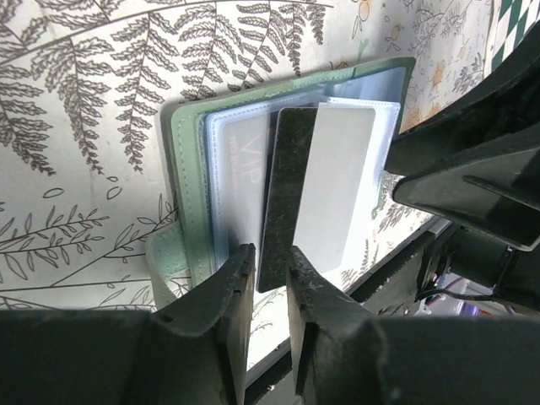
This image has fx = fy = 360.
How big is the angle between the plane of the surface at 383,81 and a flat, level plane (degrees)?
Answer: 4
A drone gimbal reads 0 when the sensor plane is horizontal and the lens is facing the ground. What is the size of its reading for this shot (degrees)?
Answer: 53
